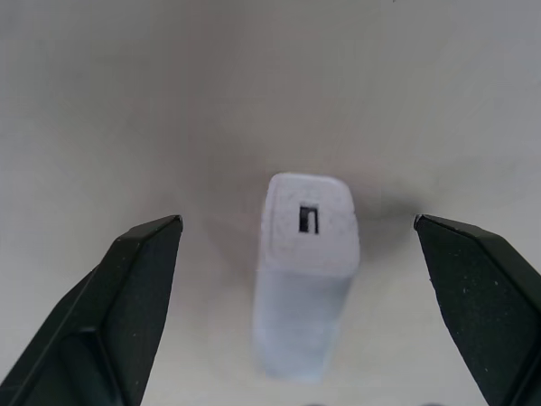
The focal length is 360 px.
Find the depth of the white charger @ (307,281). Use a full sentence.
The photo places the white charger @ (307,281) at a depth of 3.4 inches.
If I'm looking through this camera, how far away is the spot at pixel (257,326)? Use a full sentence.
The photo places the spot at pixel (257,326) at a depth of 4.1 inches.
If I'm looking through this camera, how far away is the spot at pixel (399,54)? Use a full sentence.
The spot at pixel (399,54) lies at roughly 3.2 inches from the camera.
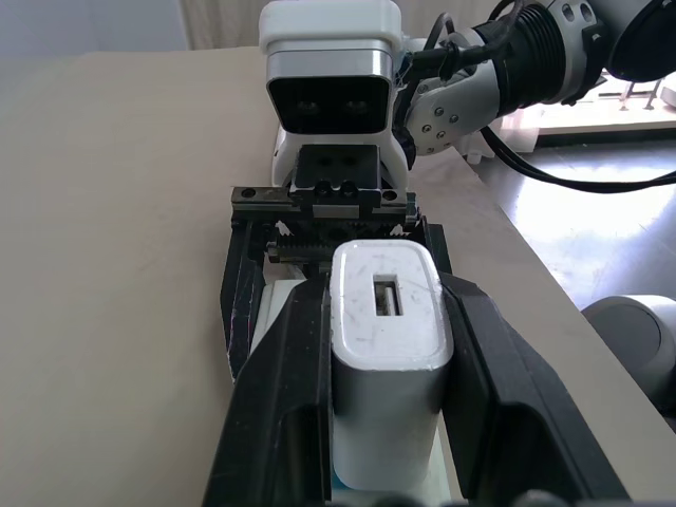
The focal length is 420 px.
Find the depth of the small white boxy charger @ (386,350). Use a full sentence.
The photo places the small white boxy charger @ (386,350) at a depth of 2.9 inches.
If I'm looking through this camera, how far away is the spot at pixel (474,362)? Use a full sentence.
The photo places the spot at pixel (474,362) at a depth of 2.6 inches.
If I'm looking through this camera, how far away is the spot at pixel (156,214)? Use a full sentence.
The spot at pixel (156,214) lies at roughly 10.3 inches from the camera.
